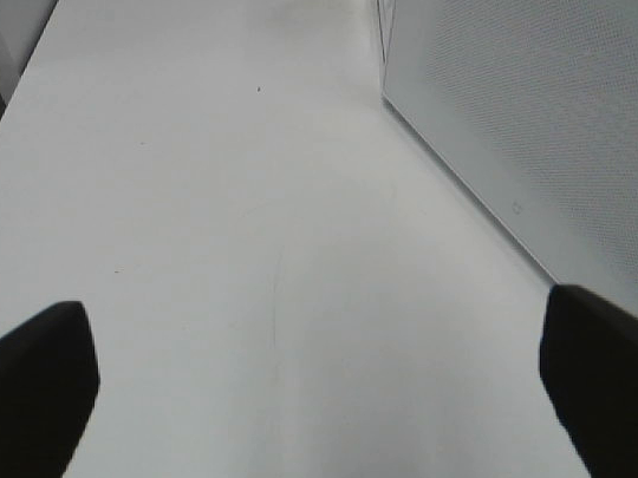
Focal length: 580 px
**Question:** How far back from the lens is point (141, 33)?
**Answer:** 612mm or so.

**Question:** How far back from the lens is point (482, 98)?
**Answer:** 414mm or so.

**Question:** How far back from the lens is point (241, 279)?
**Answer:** 427mm or so.

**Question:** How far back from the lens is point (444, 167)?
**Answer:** 500mm or so.

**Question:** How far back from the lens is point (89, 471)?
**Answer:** 346mm or so.

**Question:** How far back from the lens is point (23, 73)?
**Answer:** 588mm or so.

